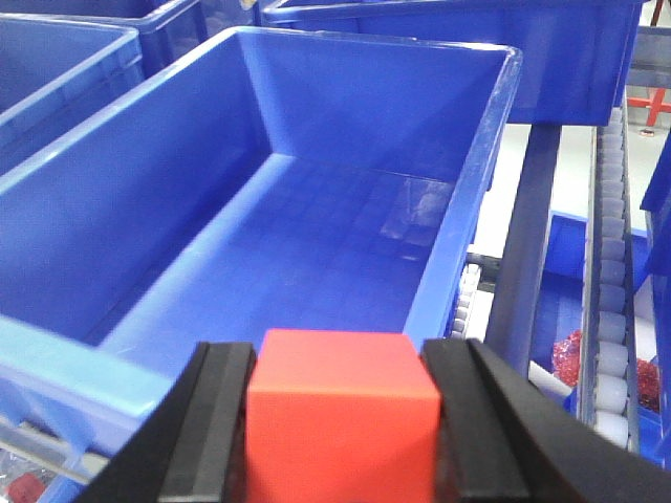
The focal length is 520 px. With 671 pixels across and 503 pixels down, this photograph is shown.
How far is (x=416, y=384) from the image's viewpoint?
0.10 meters

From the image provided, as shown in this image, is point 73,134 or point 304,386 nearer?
point 304,386

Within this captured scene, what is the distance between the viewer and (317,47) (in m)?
0.61

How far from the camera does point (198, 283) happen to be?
536 millimetres

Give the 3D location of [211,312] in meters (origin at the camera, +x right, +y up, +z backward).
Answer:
(-0.121, -0.076, -0.506)

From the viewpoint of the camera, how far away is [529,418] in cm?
8.1

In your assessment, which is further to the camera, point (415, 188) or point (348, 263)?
point (415, 188)

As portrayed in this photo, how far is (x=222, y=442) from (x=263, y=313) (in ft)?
1.40

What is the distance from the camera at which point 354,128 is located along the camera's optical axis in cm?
64.8

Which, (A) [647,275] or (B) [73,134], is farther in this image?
(A) [647,275]

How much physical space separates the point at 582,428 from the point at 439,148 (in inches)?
22.15

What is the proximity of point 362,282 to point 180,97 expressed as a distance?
0.27 meters

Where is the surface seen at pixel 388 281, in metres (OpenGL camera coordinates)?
(0.054, -0.047, -0.525)

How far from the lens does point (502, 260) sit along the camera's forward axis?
53.1 centimetres

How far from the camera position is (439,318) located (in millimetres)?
275

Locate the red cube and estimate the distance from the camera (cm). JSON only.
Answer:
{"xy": [341, 424], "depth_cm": 9.1}

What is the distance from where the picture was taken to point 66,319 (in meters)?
0.47

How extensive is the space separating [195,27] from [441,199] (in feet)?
1.47
